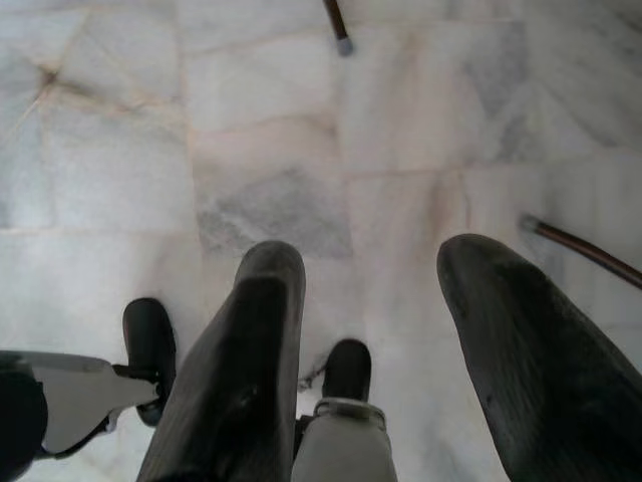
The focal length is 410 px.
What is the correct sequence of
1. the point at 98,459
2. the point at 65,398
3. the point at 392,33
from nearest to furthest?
the point at 65,398
the point at 98,459
the point at 392,33

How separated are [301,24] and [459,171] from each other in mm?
381

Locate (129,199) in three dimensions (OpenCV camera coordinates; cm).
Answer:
(-32.0, -6.5, 67.6)

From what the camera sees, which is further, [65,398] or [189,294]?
[189,294]

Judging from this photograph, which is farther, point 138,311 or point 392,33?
point 392,33

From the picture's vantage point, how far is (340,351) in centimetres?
66.0

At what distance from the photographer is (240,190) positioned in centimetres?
68.5

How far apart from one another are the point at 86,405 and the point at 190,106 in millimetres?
487

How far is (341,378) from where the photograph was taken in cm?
63.0

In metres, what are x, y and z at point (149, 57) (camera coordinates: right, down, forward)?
(-0.297, -0.312, 0.700)

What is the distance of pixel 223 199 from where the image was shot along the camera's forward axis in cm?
68.2

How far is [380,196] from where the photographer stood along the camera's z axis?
2.279ft

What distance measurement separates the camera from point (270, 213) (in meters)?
0.683

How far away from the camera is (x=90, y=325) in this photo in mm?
656

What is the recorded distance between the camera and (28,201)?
671 millimetres

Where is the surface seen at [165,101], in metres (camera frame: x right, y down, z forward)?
(-0.268, -0.233, 0.693)

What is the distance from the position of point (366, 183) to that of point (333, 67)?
214 mm

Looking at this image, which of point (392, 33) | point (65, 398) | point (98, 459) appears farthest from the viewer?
point (392, 33)

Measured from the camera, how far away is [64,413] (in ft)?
1.221

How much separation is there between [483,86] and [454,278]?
743mm

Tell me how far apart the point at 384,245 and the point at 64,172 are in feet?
1.805

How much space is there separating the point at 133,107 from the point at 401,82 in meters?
0.465
